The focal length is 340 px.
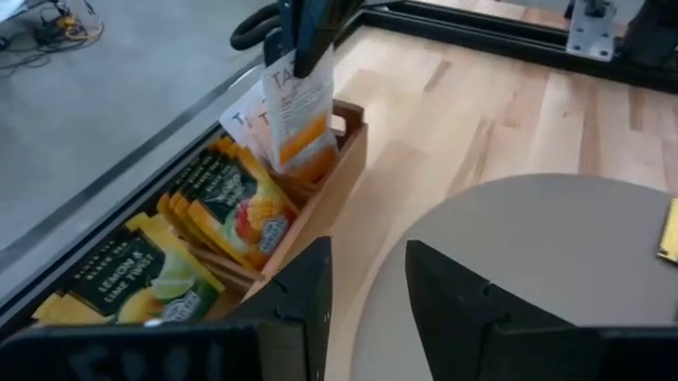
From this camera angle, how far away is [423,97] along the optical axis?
0.398 meters

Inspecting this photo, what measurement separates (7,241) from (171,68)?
1229 millimetres

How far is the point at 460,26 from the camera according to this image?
18.80 inches

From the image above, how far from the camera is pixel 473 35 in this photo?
462 millimetres

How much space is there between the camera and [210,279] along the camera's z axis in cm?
22.6

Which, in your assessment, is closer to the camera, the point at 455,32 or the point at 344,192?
the point at 344,192

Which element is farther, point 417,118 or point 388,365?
point 417,118

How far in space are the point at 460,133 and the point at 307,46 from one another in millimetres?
213

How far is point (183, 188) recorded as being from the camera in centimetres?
20.8

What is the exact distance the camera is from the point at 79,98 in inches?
72.25

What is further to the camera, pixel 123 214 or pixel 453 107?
pixel 453 107

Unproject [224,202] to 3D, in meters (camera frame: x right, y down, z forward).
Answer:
(-0.076, 0.006, 0.222)

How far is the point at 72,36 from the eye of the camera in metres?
2.278

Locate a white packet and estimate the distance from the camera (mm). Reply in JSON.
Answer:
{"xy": [300, 106], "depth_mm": 239}

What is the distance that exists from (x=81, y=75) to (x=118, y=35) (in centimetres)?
49.9

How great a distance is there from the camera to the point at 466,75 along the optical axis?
1.401 feet

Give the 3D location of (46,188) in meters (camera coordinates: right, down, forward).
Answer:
(-1.239, -0.020, 1.420)

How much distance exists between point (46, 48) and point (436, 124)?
286.0cm
